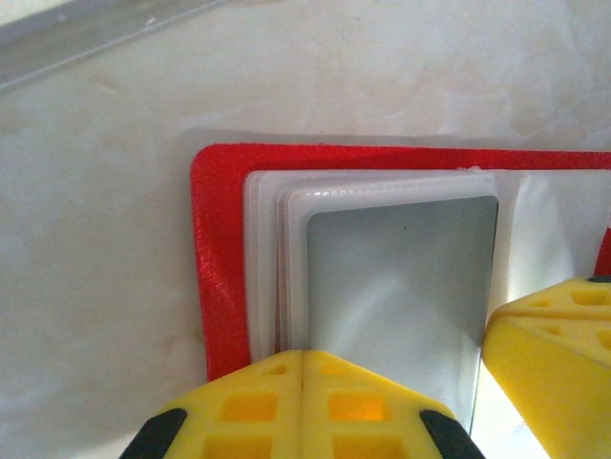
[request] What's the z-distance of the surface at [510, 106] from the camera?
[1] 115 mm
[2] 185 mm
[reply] 1
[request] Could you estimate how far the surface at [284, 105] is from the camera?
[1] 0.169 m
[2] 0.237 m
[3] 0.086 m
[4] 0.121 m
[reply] 3
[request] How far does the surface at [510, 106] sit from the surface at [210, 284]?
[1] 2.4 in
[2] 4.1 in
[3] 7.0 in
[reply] 2
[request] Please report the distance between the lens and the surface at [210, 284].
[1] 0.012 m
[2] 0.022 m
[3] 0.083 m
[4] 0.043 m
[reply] 3
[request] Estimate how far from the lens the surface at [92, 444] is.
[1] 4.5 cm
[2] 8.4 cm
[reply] 2
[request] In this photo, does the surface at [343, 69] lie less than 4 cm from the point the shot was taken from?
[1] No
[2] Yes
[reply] 1
